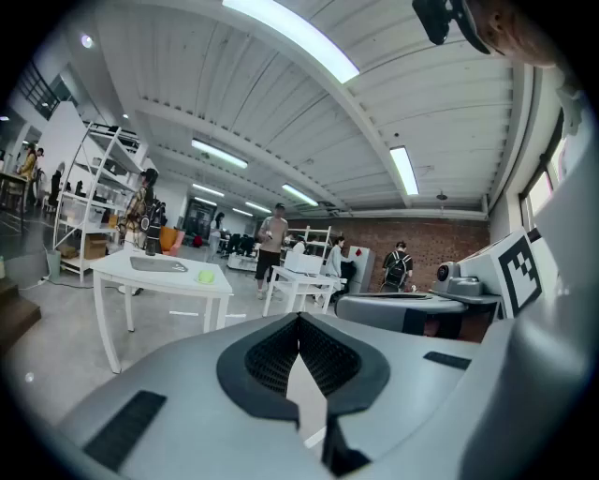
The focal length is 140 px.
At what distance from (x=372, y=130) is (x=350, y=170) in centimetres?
128.7

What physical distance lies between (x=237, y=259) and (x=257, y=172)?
268.0 cm

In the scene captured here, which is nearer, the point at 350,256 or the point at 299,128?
the point at 299,128

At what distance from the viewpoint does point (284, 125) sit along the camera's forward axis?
1891 mm

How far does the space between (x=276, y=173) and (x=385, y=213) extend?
10.043 ft

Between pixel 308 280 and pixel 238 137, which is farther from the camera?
pixel 238 137

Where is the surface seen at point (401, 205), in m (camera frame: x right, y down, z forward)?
(2.888, -1.005, 3.392)

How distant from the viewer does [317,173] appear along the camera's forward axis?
10.323 feet

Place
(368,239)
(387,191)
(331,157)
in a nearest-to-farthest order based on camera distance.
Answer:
(331,157) → (387,191) → (368,239)

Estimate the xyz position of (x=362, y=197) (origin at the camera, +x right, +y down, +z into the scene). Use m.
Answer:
(1.801, -1.231, 3.637)

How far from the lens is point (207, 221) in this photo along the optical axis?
5.686 m

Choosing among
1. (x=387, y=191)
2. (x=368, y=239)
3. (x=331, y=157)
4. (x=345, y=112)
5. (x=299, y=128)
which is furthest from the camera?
(x=368, y=239)

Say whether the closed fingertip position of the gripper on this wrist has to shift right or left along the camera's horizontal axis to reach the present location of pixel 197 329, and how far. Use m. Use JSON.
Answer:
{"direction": "left", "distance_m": 1.111}

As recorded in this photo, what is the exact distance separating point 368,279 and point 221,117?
15.071ft

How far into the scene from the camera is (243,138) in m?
2.307

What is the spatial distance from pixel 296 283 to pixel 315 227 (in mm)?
3951

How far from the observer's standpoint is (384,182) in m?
2.702

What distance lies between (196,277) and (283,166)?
2.868 m

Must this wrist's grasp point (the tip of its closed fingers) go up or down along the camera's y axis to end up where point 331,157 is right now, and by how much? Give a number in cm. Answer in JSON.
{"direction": "up", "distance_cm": 167.3}

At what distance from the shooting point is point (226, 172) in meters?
3.897

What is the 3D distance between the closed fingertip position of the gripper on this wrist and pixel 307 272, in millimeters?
1861

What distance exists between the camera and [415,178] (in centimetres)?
170.4

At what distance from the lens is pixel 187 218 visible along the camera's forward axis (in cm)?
513.9

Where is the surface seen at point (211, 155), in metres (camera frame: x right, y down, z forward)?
(-2.263, -2.262, 3.027)

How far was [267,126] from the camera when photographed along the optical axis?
195.3 cm

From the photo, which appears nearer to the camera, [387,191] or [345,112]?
[345,112]

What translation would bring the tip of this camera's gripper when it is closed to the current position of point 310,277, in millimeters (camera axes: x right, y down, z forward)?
(152, 412, 1666)
